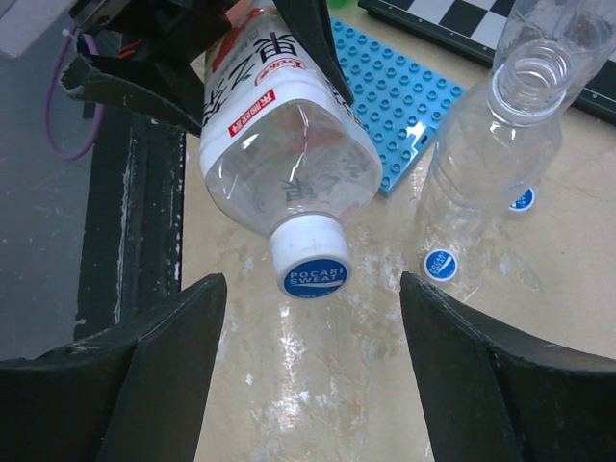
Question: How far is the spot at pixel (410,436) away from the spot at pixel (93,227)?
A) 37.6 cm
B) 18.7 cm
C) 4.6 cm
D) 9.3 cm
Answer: A

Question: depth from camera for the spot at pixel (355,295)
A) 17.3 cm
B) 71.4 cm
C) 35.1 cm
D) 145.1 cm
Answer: C

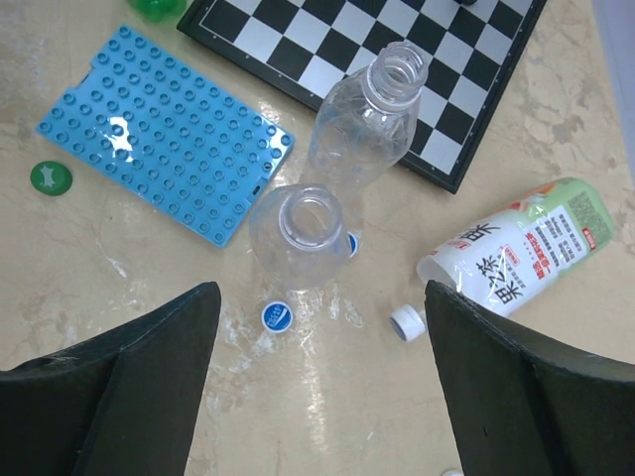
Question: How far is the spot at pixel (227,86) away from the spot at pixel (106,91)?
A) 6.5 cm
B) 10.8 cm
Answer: B

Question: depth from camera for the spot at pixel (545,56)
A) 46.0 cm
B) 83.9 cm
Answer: A

